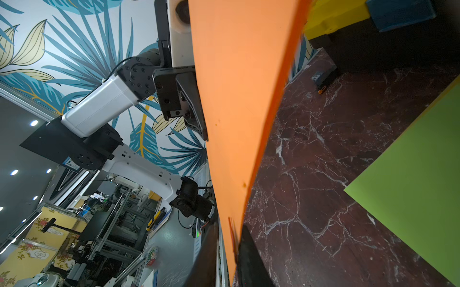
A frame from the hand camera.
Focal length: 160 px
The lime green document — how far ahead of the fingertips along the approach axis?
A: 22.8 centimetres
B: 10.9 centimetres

B

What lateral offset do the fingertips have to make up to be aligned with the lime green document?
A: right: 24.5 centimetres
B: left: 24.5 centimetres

A

